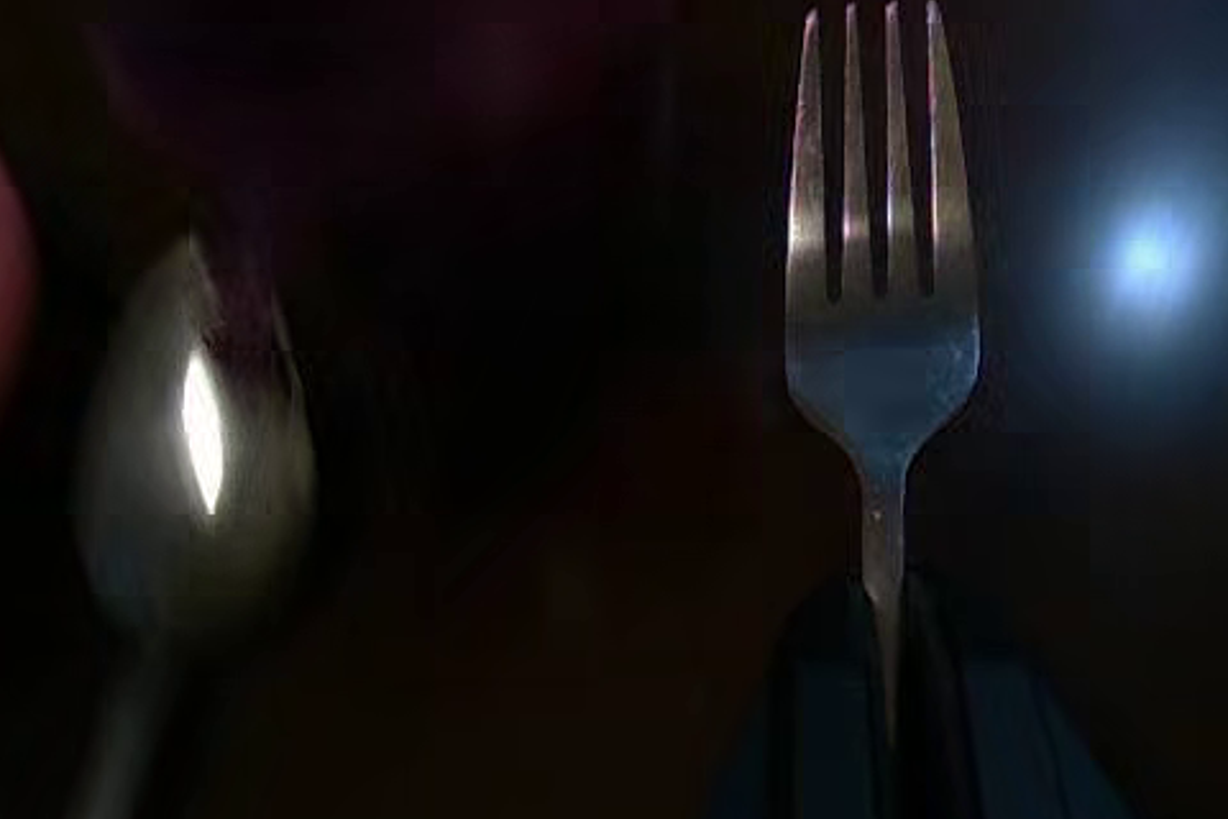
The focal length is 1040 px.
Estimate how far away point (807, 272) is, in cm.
12.6
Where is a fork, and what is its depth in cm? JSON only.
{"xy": [878, 359], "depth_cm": 11.9}
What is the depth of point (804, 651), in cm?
8.9
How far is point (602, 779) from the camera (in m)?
0.128
